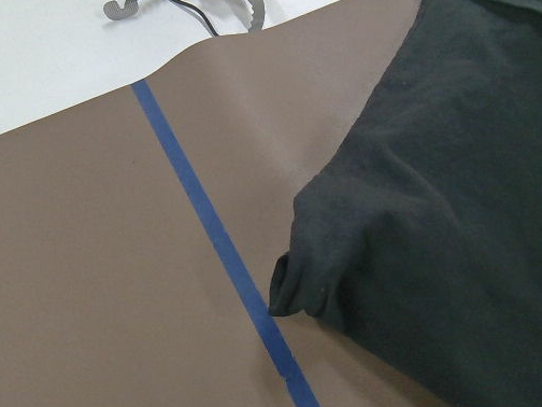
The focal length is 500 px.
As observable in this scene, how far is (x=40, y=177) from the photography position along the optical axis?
0.30 metres

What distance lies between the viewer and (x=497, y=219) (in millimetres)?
274

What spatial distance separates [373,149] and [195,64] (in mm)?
135

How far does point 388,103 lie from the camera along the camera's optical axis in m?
0.32

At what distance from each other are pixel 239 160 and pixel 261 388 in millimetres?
130

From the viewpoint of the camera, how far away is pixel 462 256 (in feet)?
0.85

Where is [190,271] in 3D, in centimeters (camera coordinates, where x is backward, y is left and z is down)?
(-26.6, 4.3, 3.7)

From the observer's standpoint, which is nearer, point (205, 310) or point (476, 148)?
point (205, 310)

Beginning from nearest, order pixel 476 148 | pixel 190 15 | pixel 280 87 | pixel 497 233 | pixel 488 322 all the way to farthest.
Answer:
pixel 488 322, pixel 497 233, pixel 476 148, pixel 280 87, pixel 190 15

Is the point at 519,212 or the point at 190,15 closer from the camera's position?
the point at 519,212

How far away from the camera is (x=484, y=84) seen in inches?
12.63

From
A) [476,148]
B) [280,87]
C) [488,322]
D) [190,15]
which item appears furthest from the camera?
[190,15]

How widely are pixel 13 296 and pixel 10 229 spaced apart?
0.04m

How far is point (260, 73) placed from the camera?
1.089ft

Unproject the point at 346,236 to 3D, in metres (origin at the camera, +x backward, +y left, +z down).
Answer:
(-0.235, -0.035, 0.015)

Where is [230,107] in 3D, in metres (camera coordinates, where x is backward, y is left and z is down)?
(-0.318, 0.026, -0.061)

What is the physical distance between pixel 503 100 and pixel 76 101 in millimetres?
355

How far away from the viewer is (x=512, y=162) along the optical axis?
11.52 inches

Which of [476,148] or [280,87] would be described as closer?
[476,148]

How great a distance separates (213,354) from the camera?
24.5cm

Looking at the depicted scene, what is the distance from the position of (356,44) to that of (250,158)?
0.12 meters

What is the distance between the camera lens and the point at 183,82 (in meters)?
0.33

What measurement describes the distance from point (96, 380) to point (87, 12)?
1.348 ft
